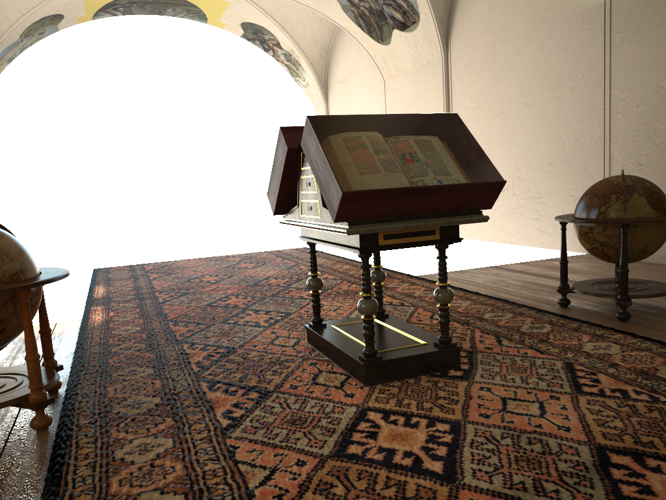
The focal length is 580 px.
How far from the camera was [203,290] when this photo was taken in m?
8.58

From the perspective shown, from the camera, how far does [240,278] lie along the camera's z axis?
944 cm

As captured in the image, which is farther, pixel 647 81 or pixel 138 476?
pixel 647 81

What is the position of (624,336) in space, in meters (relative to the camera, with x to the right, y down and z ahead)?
(2.50, 0.65, 4.96)

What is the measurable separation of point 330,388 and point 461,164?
72.9 inches

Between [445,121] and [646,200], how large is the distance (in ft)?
8.02

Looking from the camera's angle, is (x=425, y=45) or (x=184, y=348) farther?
(x=425, y=45)

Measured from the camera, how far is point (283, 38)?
19145 mm

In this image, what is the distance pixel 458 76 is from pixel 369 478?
11695 millimetres

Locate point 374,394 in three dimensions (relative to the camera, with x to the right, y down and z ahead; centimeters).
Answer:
(29, 92, 398)

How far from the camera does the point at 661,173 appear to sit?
8.39 metres

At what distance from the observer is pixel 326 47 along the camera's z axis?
19.5m

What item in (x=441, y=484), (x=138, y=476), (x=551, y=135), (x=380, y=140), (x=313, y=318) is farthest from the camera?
(x=551, y=135)

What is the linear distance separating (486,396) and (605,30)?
305 inches

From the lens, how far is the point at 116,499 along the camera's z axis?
281cm

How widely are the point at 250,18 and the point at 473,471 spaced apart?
18.5 meters

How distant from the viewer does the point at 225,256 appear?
12.7 meters

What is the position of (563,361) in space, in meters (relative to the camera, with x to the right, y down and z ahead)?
(1.77, 0.76, 4.43)

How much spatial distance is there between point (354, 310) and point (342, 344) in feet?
6.38

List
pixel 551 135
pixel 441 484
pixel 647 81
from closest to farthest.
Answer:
pixel 441 484 → pixel 647 81 → pixel 551 135

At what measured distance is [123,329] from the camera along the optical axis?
6.38 meters

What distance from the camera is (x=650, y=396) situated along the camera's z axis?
3.65m
